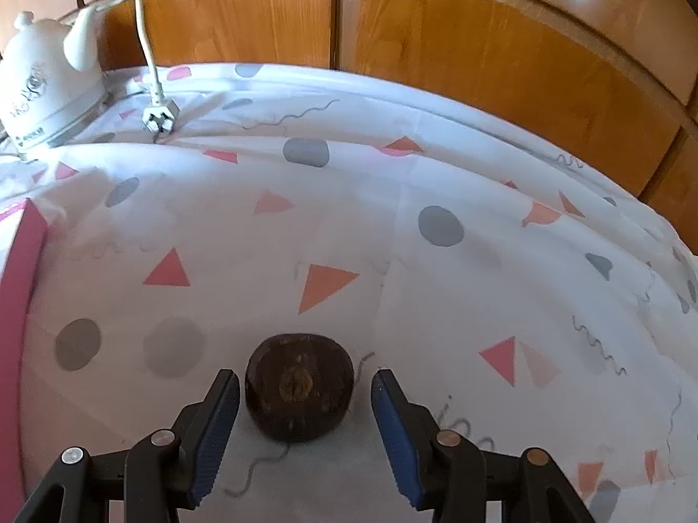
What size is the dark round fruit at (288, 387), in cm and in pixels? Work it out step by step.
True span ≈ 3.9 cm
Edges: (245, 387), (352, 387)
Span in the image = 352 − 245 = 107 px
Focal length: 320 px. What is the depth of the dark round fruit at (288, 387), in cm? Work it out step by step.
Depth = focal length × true span ÷ span in the image = 320 × 3.9 ÷ 107 = 11.7 cm
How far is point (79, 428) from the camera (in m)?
0.109
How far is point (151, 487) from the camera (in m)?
0.056
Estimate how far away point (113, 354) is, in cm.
13.1
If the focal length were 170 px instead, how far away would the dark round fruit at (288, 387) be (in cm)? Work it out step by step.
Depth = focal length × true span ÷ span in the image = 170 × 3.9 ÷ 107 = 6.2 cm
